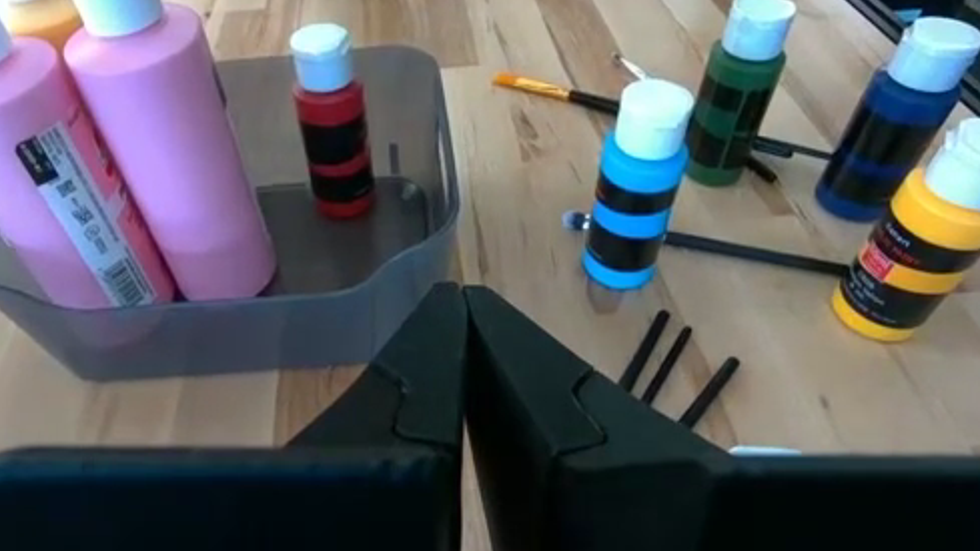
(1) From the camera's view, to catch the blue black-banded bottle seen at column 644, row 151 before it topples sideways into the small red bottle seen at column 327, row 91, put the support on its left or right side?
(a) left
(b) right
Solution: (a) left
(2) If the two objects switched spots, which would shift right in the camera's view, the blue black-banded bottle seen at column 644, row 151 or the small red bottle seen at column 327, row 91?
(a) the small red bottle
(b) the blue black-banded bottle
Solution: (a) the small red bottle
